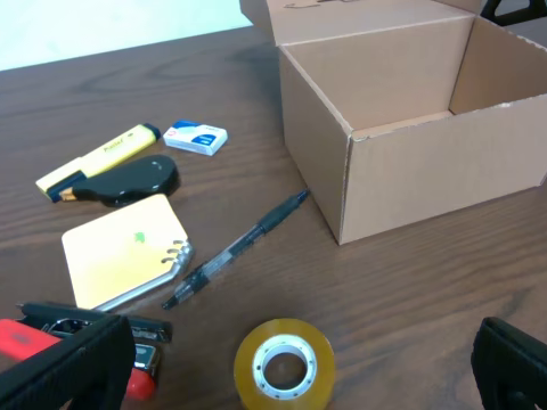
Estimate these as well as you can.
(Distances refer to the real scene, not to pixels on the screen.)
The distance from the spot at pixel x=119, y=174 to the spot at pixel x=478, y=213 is 30.3 centimeters.
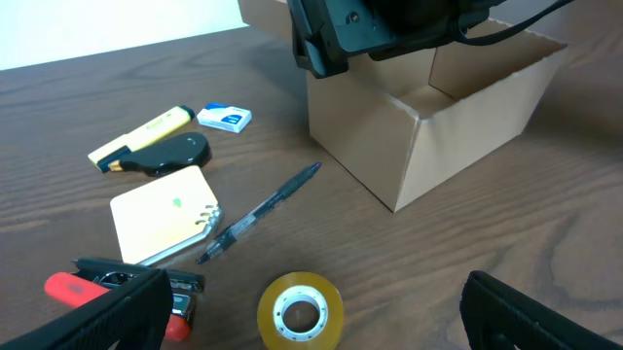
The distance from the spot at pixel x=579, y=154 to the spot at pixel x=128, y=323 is 41.0 centimeters.
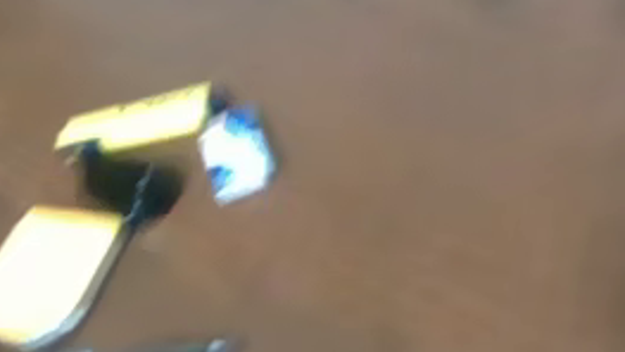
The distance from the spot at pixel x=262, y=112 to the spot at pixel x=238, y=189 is 7.2 centimeters.
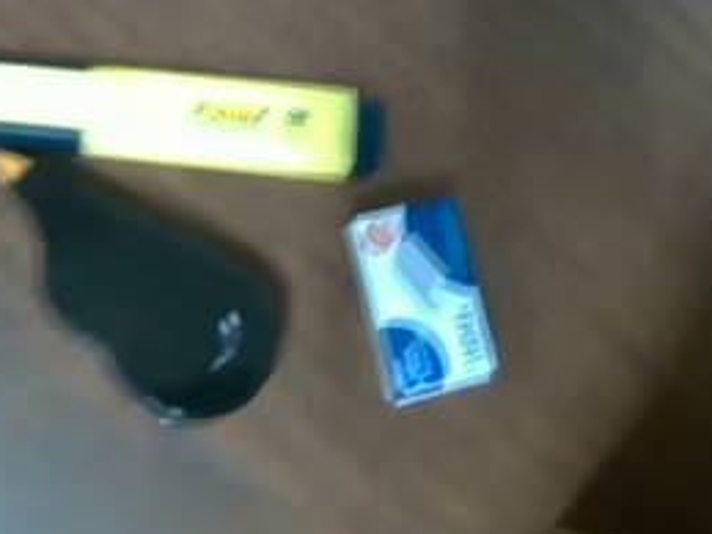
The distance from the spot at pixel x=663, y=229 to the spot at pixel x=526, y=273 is 4.8 centimeters.
